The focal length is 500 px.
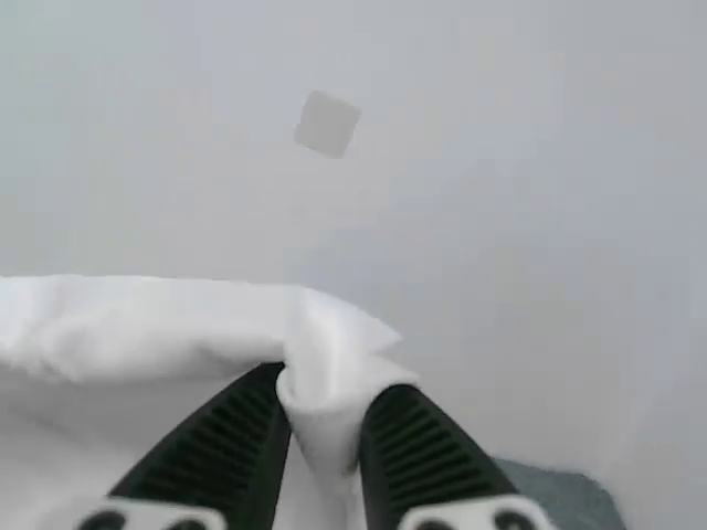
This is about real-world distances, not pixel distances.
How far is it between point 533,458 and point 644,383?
0.183 m

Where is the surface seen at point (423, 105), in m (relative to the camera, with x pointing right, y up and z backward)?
(0.063, 0.171, -0.533)

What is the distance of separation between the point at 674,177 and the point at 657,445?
353 millimetres

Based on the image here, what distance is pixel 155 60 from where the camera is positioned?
50.6 centimetres

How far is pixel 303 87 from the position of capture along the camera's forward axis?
52.1cm

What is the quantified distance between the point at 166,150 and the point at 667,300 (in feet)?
2.064

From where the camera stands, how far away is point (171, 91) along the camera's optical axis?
1.697ft

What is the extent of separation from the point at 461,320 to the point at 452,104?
264 mm

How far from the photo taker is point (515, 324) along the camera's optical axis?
0.638 metres

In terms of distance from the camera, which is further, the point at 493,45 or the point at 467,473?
the point at 493,45

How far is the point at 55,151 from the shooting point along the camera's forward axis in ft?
1.754

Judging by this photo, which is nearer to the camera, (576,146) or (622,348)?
(576,146)

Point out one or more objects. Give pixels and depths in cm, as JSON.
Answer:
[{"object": "small square plate", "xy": [327, 123], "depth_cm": 53.6}]

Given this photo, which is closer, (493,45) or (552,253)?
(493,45)

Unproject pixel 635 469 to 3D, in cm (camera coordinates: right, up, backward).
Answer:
(37.1, -28.0, -68.3)

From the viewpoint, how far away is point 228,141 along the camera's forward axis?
539mm

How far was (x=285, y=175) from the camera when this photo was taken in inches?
21.86

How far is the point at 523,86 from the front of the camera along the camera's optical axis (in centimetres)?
53.0
